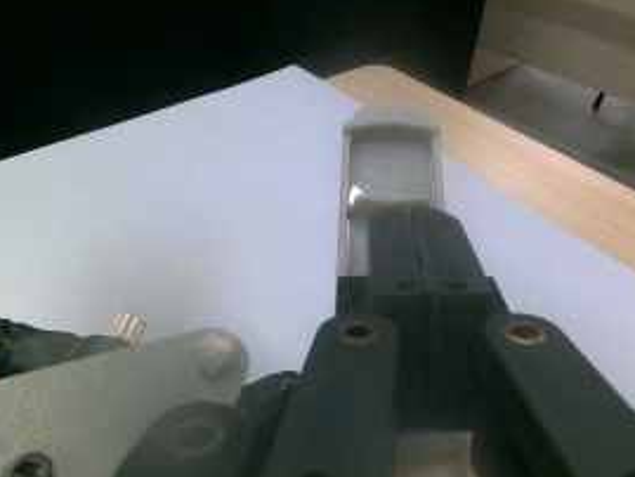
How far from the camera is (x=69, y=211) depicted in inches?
13.18

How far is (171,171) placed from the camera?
1.185 ft

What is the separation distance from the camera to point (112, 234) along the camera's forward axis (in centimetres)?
31.6

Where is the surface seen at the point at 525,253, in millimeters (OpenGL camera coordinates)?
(118, -9, -281)

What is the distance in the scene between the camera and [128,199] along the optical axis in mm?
339

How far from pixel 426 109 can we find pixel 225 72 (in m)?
0.424

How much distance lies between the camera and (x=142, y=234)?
0.314 metres

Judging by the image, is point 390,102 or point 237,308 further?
point 390,102

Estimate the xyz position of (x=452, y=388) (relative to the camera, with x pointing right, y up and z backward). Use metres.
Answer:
(0.022, -0.024, -0.081)

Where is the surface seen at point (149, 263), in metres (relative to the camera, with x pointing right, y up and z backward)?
(-0.092, -0.014, -0.295)

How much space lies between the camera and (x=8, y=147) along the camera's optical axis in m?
0.635

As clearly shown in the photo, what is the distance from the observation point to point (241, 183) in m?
0.347

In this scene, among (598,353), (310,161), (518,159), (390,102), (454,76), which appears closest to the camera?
(598,353)

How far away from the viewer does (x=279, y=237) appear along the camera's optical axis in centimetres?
30.4

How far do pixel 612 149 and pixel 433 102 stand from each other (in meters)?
1.361

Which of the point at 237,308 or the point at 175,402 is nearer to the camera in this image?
the point at 175,402

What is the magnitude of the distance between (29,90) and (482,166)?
0.529 meters

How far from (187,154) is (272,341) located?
181 millimetres

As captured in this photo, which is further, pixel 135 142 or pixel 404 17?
pixel 404 17

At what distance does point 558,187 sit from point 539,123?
146.7cm

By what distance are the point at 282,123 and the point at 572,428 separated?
37.0cm

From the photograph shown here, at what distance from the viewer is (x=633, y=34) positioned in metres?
1.149

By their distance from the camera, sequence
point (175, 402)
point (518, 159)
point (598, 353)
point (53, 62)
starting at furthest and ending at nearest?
point (53, 62)
point (518, 159)
point (598, 353)
point (175, 402)
